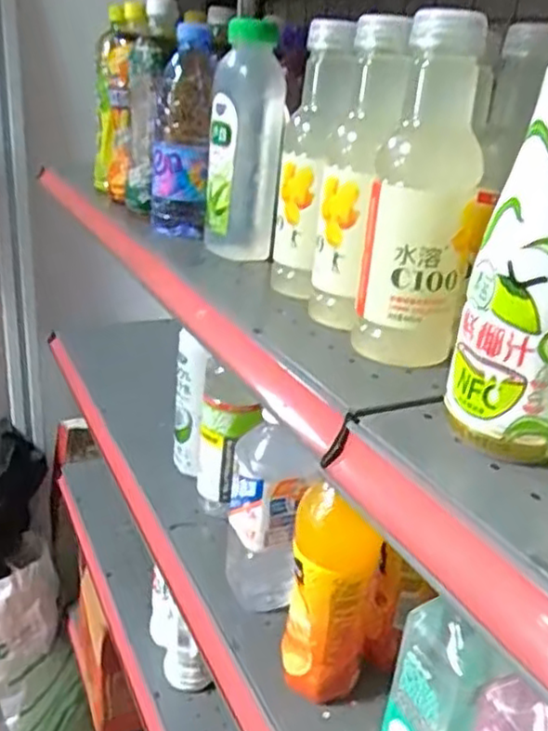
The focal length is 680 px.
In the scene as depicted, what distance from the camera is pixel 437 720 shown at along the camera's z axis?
0.36 meters

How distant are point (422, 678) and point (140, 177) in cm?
58.3

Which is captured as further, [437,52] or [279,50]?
[279,50]

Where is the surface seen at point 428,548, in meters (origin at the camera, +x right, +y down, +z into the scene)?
(0.081, 0.096, 0.356)

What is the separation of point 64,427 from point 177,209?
0.84 m

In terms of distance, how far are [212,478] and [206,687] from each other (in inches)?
12.29

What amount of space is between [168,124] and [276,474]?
0.36 m

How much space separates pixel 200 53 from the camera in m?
0.67

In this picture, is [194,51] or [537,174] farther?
[194,51]

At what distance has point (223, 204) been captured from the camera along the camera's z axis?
62.5 cm

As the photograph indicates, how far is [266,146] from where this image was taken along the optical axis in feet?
1.99

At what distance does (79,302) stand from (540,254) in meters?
1.09

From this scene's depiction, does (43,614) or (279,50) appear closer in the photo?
(279,50)

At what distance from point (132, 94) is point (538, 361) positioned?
59.4cm

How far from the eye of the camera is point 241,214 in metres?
0.63

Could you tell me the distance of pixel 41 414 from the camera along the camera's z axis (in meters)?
1.42

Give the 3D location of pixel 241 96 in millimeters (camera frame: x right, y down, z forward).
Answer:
(-28, -231, 586)

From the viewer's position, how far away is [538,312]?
0.950ft

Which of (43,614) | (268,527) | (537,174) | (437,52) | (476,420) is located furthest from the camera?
(43,614)

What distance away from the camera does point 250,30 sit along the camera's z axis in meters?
0.59

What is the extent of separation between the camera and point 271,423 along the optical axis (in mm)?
570

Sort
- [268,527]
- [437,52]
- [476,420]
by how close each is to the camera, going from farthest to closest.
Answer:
[268,527] > [437,52] > [476,420]

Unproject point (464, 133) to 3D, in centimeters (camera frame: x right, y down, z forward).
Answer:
(10.9, -13.2, 38.7)
